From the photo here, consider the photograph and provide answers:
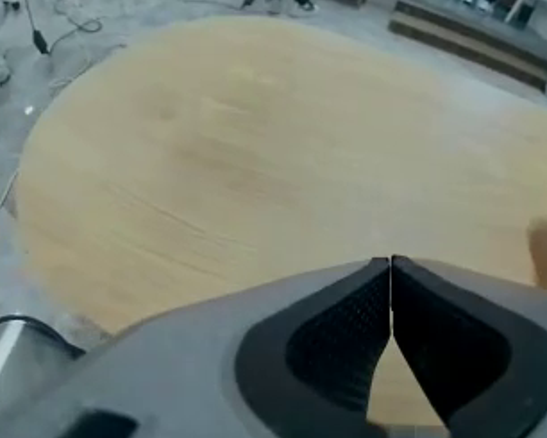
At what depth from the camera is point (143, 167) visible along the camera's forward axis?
23.3cm

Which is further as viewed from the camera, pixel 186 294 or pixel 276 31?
pixel 276 31

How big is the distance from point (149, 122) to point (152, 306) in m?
0.165

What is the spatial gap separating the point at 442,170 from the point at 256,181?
0.587 ft

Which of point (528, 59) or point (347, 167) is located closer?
point (347, 167)

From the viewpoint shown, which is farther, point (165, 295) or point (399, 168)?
point (399, 168)

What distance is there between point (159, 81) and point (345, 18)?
190.8 cm

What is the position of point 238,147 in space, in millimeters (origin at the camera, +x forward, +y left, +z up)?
(246, 32, 61)

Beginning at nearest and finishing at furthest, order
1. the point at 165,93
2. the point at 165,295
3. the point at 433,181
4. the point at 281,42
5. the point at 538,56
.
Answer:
the point at 165,295
the point at 433,181
the point at 165,93
the point at 281,42
the point at 538,56

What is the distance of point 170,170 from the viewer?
23.2cm

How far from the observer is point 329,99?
28.7cm

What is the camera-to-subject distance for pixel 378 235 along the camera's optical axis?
0.664 ft

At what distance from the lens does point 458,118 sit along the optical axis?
27.7 cm

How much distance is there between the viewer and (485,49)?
1.368m

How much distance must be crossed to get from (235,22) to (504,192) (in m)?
0.468

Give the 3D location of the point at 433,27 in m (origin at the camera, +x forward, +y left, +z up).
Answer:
(1.470, -1.150, 1.444)

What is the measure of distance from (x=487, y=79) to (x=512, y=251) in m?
1.837

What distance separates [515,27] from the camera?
1.500 m

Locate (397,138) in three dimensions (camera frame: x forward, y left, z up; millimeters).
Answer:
(255, -126, 80)

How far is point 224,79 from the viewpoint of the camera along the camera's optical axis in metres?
0.299

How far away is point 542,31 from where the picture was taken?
1.479m

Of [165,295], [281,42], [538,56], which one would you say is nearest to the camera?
[165,295]

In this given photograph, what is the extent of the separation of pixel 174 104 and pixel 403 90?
0.281 meters
